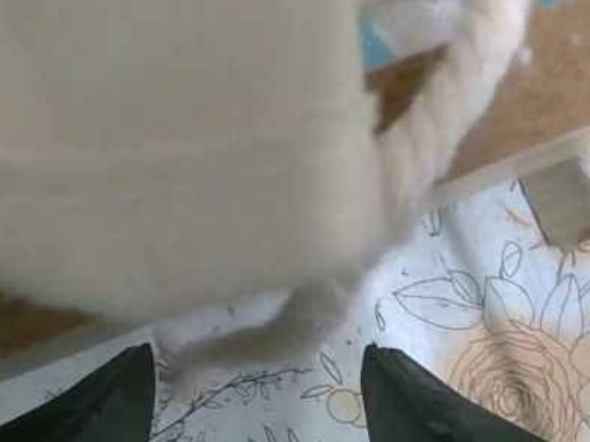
**Question:** What distance separates point [110, 61] from the camera?
(A) 2.5 inches
(B) 4.4 inches
**Answer:** (A)

**Question:** If I'm looking through this camera, how far away is point [260, 178]?
(A) 2.3 inches
(B) 3.5 inches
**Answer:** (A)

**Question:** If you measured from the camera, would point [14, 400] or point [519, 214] be closer?
(A) point [14, 400]
(B) point [519, 214]
**Answer:** (A)

**Question:** Give me the range from the camera to point [204, 103].
(A) 1.7 inches
(B) 1.1 inches
(C) 2.4 inches
(D) 0.8 inches
**Answer:** (C)

**Question:** Now find how far point [204, 103] is from point [260, 178]. I need it in inches.
**Answer:** 0.4 inches

**Question:** Point [281, 408] and point [367, 367]: which is further from the camera?
(A) point [281, 408]
(B) point [367, 367]
**Answer:** (A)

